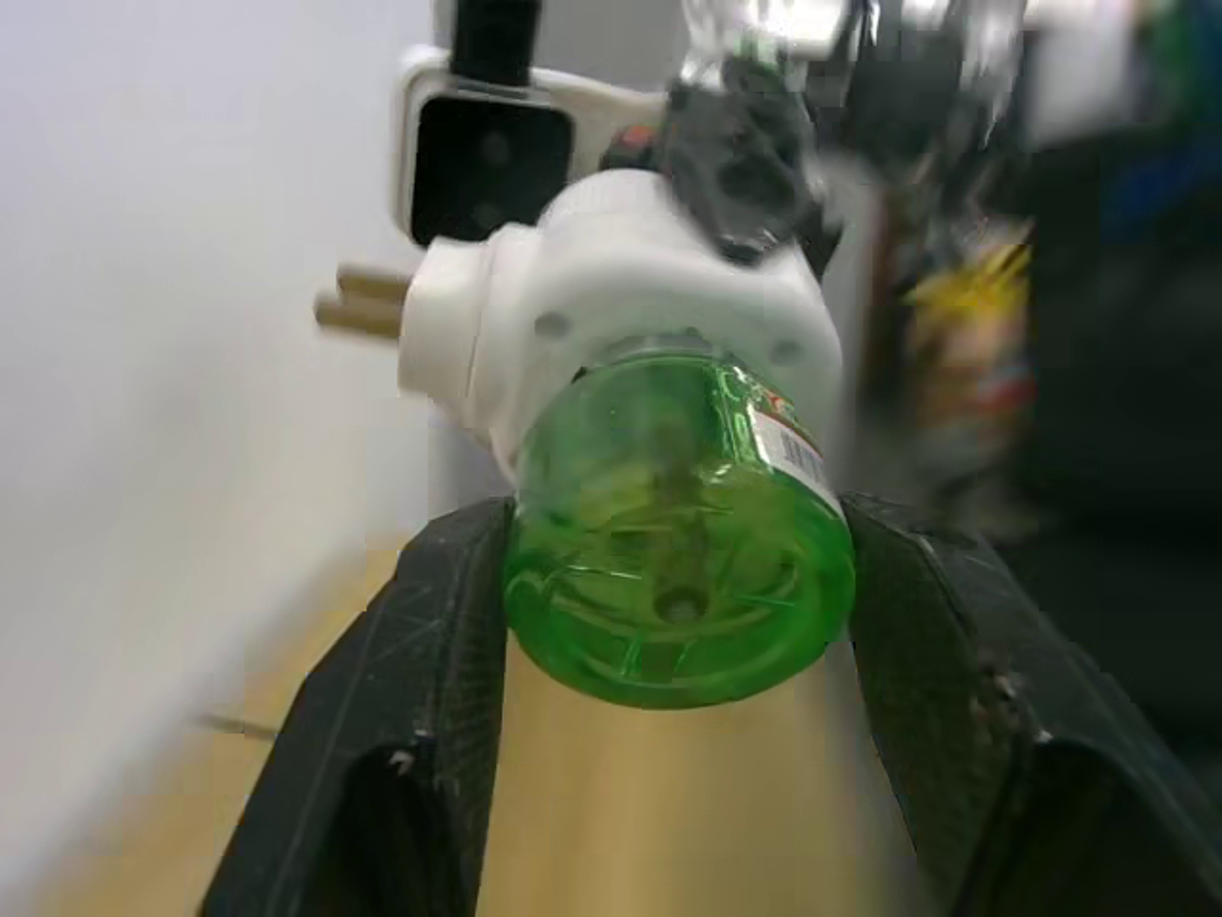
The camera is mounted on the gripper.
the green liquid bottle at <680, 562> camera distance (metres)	0.09
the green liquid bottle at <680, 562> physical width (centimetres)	4
